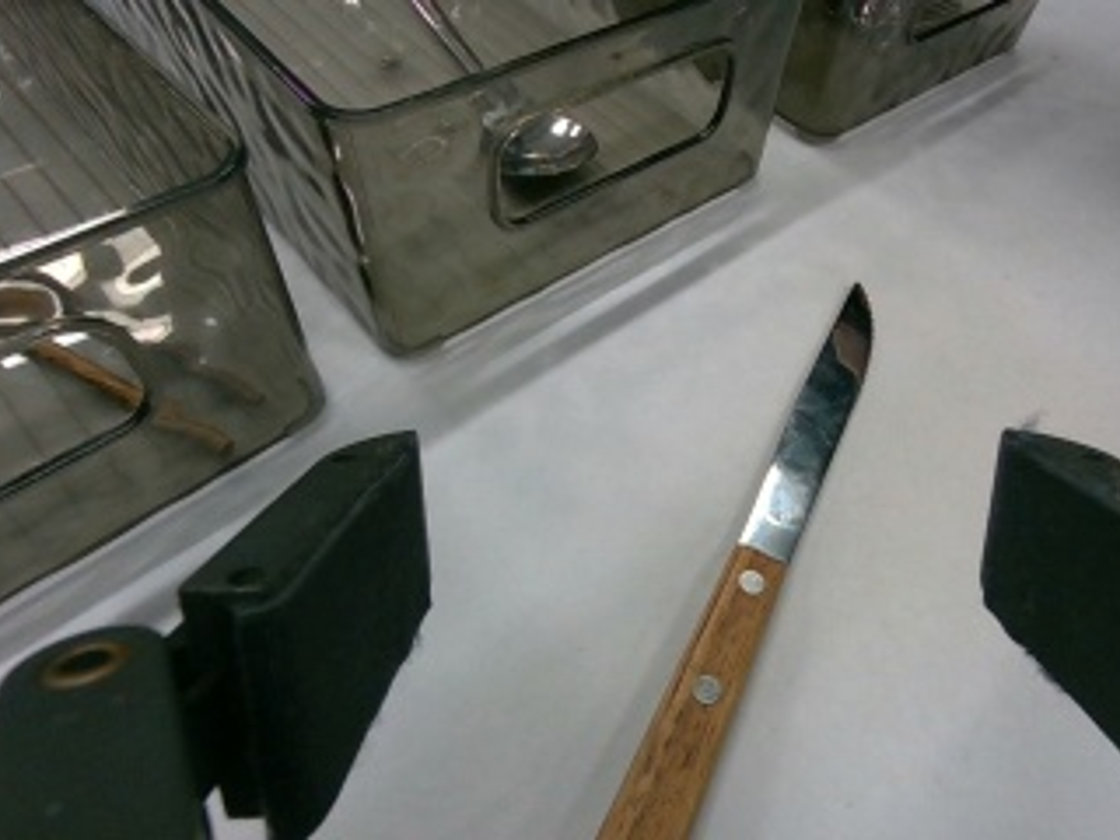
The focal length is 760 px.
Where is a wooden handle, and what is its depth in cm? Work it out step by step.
Position in the image: (666, 782)
Endpoints: (669, 690), (730, 718)
Apparent size = √((730 - 669)² + (718 - 690)²) = 67 px
Physical size ≈ 1.3 cm
Distance = focal length · physical size / apparent size = 760 · 1.3 / 67 = 14.7 cm
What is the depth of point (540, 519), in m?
0.187
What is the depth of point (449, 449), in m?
0.197
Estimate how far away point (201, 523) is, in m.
0.178
